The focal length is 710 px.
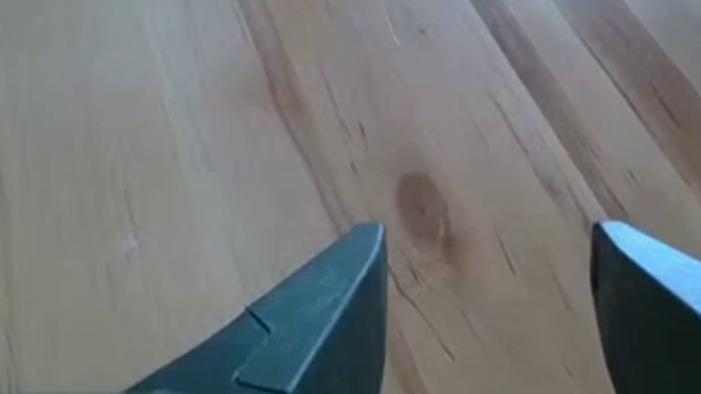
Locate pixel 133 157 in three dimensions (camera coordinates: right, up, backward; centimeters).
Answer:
(-5.9, 1.1, -20.4)

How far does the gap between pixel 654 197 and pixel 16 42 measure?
0.704ft

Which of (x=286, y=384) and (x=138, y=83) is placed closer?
(x=286, y=384)

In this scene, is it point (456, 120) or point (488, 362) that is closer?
point (488, 362)

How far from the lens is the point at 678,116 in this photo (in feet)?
0.91

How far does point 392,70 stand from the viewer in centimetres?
25.2

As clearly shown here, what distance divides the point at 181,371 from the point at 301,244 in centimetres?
13.4

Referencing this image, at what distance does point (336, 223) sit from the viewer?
20.6cm

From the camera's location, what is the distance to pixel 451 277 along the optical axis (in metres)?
0.20

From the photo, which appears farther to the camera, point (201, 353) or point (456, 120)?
point (456, 120)

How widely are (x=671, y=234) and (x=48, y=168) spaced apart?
0.640 feet

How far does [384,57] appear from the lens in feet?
0.83

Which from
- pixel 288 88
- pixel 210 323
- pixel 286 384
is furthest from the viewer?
pixel 288 88

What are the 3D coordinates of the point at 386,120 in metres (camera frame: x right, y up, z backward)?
(0.013, 0.026, -0.236)

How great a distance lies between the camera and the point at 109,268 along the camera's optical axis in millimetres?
183

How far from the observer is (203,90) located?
0.23m

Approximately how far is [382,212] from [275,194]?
0.03 metres

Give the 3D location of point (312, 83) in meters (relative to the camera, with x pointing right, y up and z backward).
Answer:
(-0.012, 0.038, -0.238)

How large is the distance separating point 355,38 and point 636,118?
0.12m

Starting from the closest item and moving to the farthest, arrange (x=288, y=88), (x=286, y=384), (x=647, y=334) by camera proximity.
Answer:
(x=286, y=384), (x=647, y=334), (x=288, y=88)

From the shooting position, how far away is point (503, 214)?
22.4cm

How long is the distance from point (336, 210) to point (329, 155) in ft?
0.07

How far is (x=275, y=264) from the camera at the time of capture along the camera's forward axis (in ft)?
0.64
